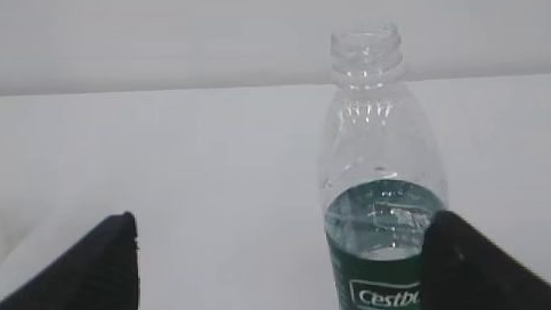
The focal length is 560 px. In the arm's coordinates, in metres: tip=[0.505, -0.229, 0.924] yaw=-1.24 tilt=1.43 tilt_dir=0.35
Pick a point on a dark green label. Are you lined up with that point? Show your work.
Dark green label: pixel (377, 290)
Going straight down, the gripper lands: below the image
Offset right in the image ≈ 0.032 m
Offset up in the image ≈ 0.086 m
Image right, in the arm's axes = (cos(yaw), sin(yaw)) = (cos(-1.24), sin(-1.24)) = (0.325, -0.946)
Image up, in the arm's axes = (-sin(yaw), cos(yaw)) = (0.946, 0.325)
Move = offset right × image right + offset up × image up = 0.032 × (0.325, -0.946) + 0.086 × (0.946, 0.325) = (0.092, -0.002) m
Goal = tip + move = (0.505, -0.229) + (0.092, -0.002) = (0.597, -0.231) m
Distance to move = √(0.092² + (-0.002)²) = 0.092 m
Lined up (within 0.02 m)? 0.092 ≥ 0.02, so no
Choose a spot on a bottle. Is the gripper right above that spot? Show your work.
Bottle: pixel (382, 174)
Going straight down, the gripper lands: below the image
Offset right in the image ≈ 0.039 m
Offset up in the image ≈ 0.100 m
Image right, in the arm's axes = (cos(yaw), sin(yaw)) = (cos(-1.24), sin(-1.24)) = (0.325, -0.946)
Image up, in the arm's axes = (-sin(yaw), cos(yaw)) = (0.946, 0.325)
Move = offset right × image right + offset up × image up = 0.039 × (0.325, -0.946) + 0.100 × (0.946, 0.325) = (0.107, -0.004) m
Goal = tip + move = (0.505, -0.229) + (0.107, -0.004) = (0.612, -0.233) m
Distance to move = √(0.107² + (-0.004)²) = 0.107 m
Lined up (within 0.02 m)? 0.107 ≥ 0.02, so no
